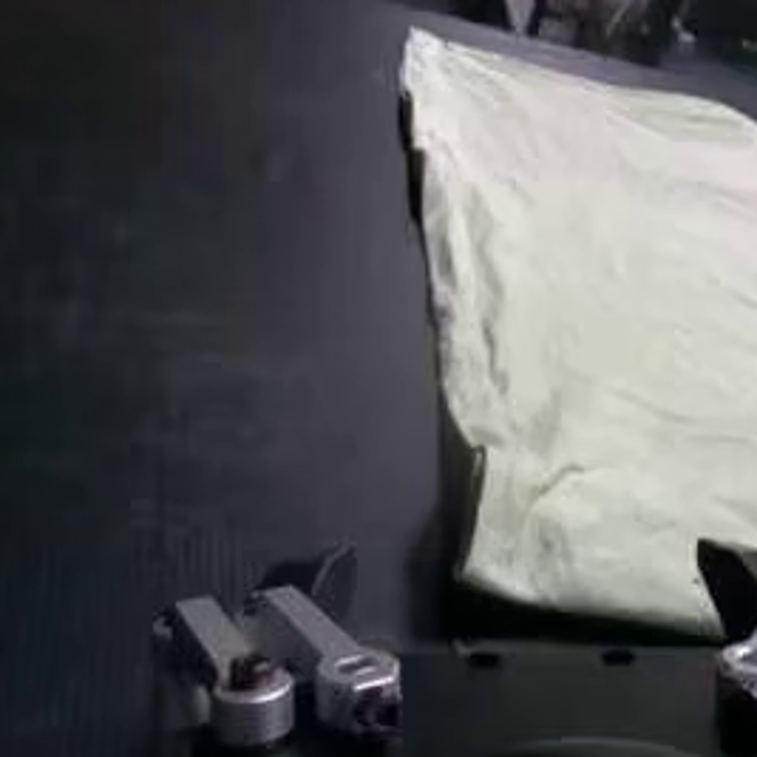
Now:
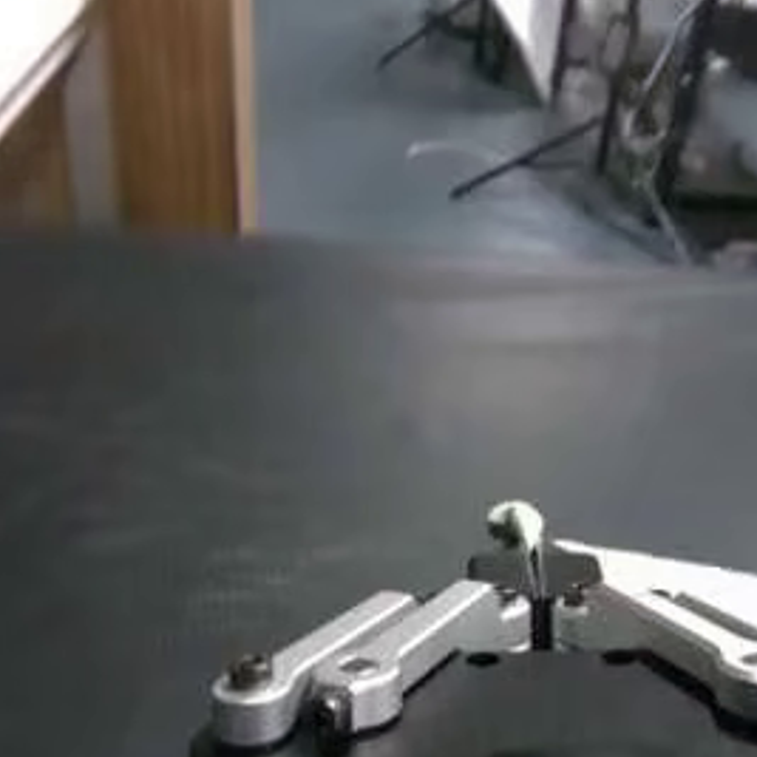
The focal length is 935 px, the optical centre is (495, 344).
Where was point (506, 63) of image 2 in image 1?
[487, 4]
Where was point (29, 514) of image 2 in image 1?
[121, 52]
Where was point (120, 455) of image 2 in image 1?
[174, 43]
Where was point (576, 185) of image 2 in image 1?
hidden
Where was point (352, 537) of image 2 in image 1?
[312, 100]
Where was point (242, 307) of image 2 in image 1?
[252, 0]
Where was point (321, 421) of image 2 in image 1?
[299, 55]
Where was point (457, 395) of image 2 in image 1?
[387, 64]
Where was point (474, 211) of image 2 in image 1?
hidden
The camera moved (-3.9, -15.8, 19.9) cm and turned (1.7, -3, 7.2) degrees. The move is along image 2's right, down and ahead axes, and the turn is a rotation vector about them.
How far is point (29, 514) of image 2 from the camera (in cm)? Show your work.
Same point in image 1: (121, 52)
Lens distortion: small
Corrected for the turn = (121, 52) rotated by (-1.7, 3, -7.2) degrees = (149, 132)
Disparity in y = 132 − 514 = -382 px
Pixels from centre = 132 − 344 = -212 px
Depth = (focal length × move down − pixels from centre × move ahead) / disparity = (935 × (-15.8) − (-212) × 19.9) / (-382) = (-14773 − (-4218.8)) / (-382) = -10554.2 / (-382) = 27.6 cm
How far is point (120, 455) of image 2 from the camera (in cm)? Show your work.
Same point in image 1: (174, 43)
Lens distortion: small
Corrected for the turn = (174, 43) rotated by (-1.7, 3, -7.2) degrees = (198, 116)
Disparity in y = 116 − 455 = -339 px
Pixels from centre = 116 − 344 = -228 px
Depth = (focal length × move down − pixels from centre × move ahead) / disparity = (935 × (-15.8) − (-228) × 19.9) / (-339) = (-14773 − (-4537.2)) / (-339) = -10235.8 / (-339) = 30.2 cm
